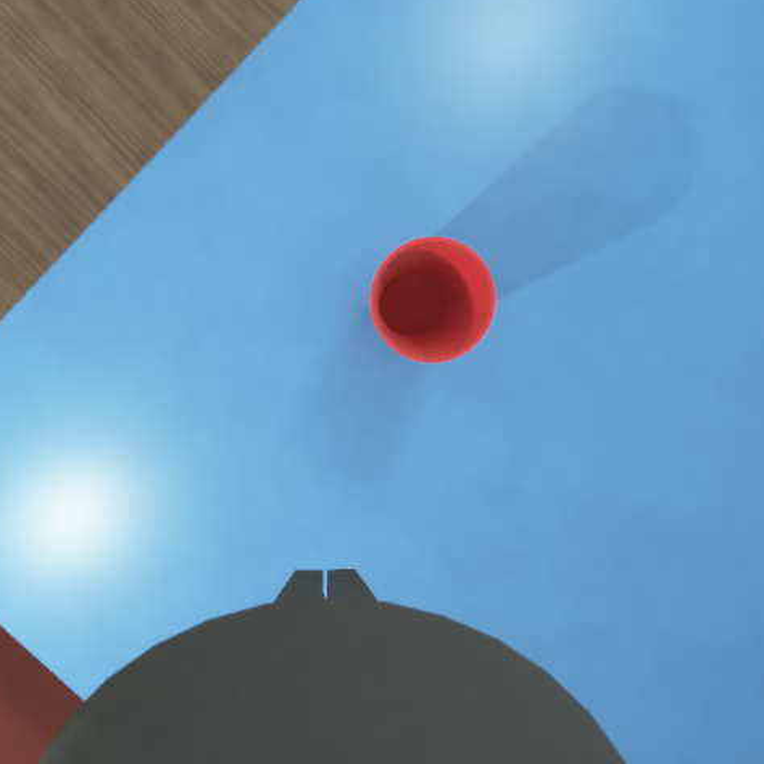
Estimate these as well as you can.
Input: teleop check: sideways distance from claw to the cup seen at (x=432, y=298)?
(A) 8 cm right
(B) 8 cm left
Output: A
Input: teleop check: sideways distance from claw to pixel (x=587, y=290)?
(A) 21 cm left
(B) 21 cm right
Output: B
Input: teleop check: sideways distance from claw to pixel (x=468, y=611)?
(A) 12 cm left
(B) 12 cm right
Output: B
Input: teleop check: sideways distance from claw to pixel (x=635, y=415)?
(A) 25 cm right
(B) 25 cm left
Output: A
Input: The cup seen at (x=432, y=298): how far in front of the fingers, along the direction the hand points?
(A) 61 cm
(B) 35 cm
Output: B
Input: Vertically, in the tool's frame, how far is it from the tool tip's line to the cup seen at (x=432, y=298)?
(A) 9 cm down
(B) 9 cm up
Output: B
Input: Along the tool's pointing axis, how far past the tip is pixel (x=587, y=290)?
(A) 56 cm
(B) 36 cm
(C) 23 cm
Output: B
